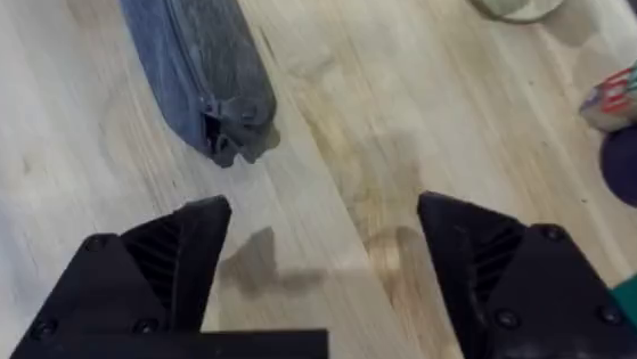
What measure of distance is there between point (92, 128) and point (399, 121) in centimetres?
24.5

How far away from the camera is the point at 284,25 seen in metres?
0.351

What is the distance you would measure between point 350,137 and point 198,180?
0.413 feet

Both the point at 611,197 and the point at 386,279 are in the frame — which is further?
the point at 611,197

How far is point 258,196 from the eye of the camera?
1.079ft

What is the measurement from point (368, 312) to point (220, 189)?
5.89 inches

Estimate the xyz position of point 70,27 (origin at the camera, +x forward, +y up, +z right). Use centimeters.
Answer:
(33.9, 12.4, -20.2)

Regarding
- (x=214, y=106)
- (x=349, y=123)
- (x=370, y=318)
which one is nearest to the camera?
(x=214, y=106)

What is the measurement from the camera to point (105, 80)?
335 millimetres

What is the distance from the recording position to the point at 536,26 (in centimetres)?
36.6

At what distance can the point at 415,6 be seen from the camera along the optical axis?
36.1 cm

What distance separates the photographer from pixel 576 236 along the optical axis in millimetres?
341

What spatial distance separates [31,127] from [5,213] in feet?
0.226

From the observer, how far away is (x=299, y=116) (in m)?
0.340

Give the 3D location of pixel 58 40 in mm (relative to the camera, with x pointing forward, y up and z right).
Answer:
(337, 113, -210)

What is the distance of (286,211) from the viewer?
32.9cm

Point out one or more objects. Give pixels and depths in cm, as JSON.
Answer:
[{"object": "bag", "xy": [186, 46], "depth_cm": 25.3}]

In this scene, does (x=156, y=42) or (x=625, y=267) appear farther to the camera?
(x=625, y=267)
